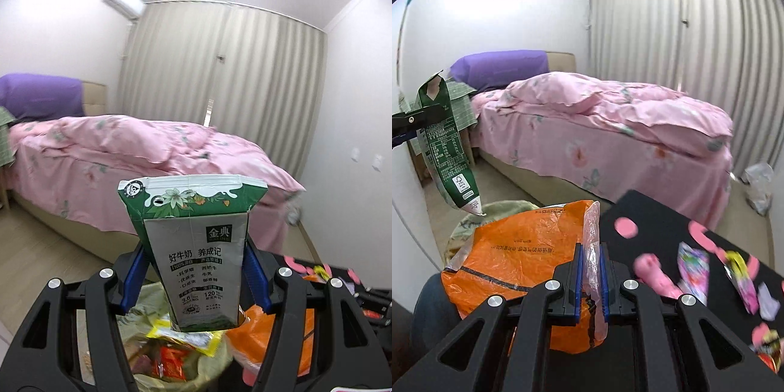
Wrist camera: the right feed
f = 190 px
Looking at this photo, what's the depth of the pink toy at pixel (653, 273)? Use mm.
223mm.

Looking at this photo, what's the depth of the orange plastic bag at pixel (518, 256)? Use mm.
136mm.

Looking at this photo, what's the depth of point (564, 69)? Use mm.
1998mm.

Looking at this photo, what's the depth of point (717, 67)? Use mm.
1273mm.

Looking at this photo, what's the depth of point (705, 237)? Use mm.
318mm.

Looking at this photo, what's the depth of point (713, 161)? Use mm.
419mm.

